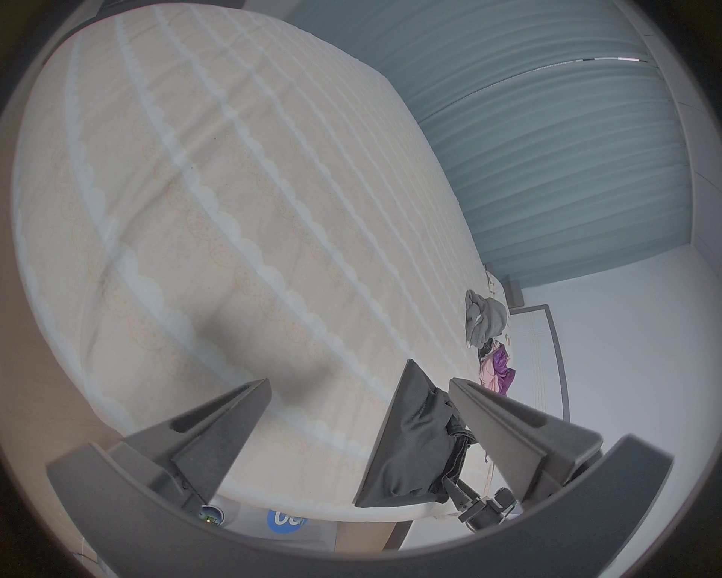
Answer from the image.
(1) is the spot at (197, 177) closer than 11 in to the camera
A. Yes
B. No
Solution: A.
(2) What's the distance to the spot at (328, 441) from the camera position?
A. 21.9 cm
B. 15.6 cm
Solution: B.
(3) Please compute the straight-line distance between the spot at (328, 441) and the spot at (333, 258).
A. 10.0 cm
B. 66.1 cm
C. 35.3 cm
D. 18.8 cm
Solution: D.
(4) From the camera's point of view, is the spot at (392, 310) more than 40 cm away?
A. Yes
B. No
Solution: B.
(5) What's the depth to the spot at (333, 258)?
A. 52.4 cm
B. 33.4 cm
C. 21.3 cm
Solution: C.
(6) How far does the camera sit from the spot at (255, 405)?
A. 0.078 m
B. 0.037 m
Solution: A.
